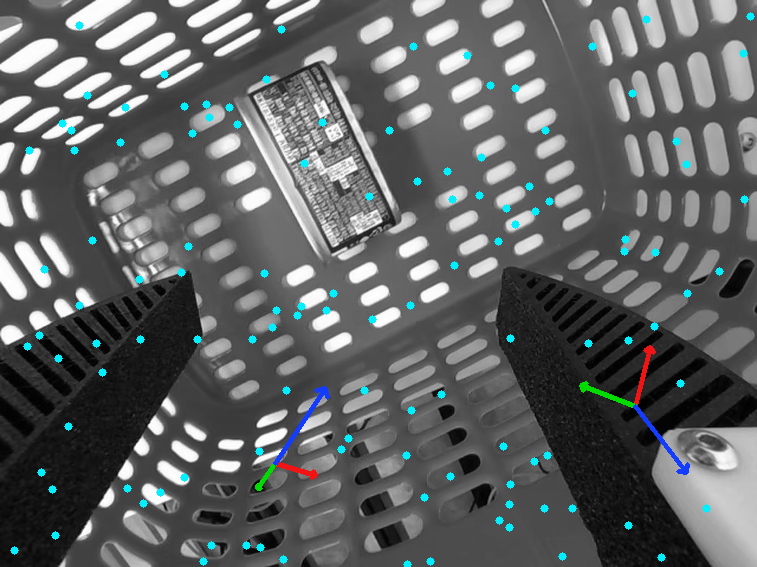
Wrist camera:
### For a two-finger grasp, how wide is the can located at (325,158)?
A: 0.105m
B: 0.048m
B

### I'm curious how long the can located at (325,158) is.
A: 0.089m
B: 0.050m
A

